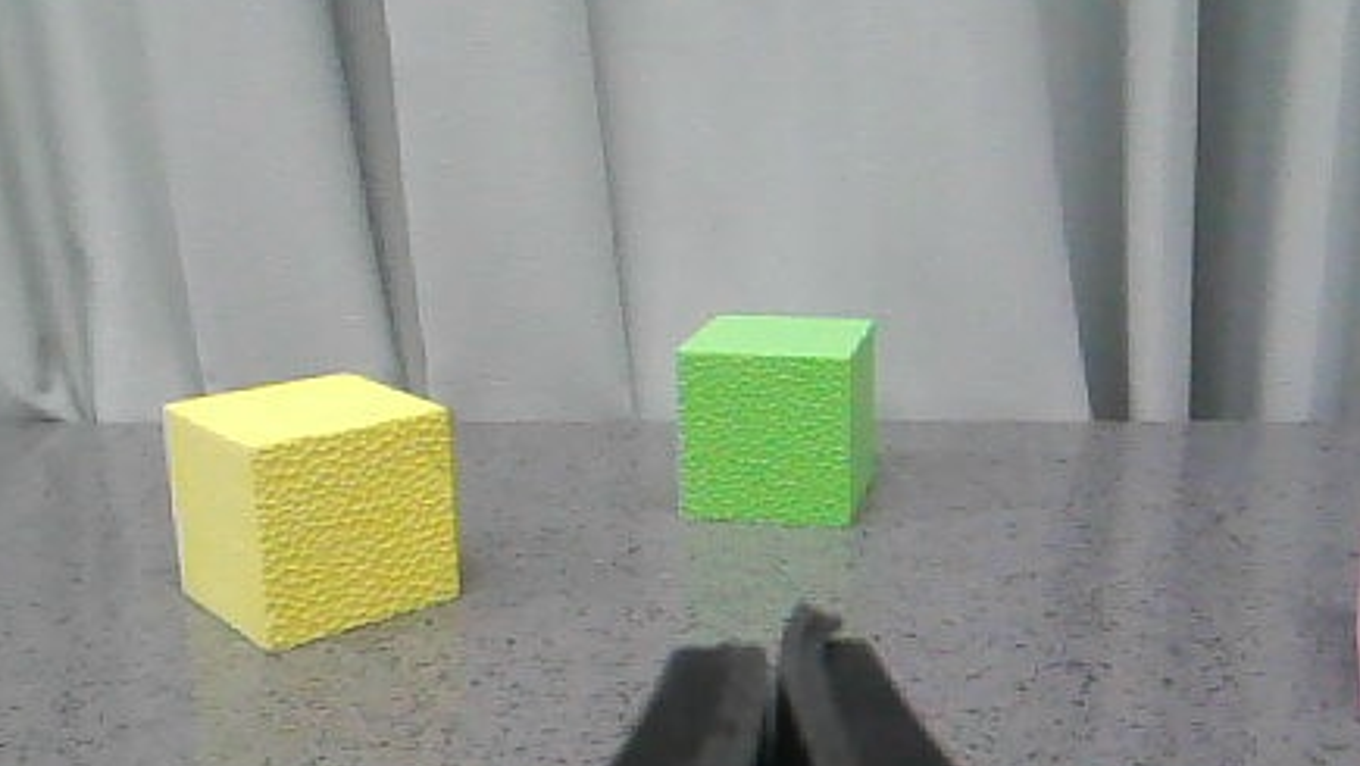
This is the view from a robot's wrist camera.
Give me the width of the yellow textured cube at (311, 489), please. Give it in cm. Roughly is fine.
About 8 centimeters, judging by the image.
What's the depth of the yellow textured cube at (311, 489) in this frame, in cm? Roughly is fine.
43 centimeters.
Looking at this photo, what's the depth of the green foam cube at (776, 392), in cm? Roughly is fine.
52 centimeters from the camera.
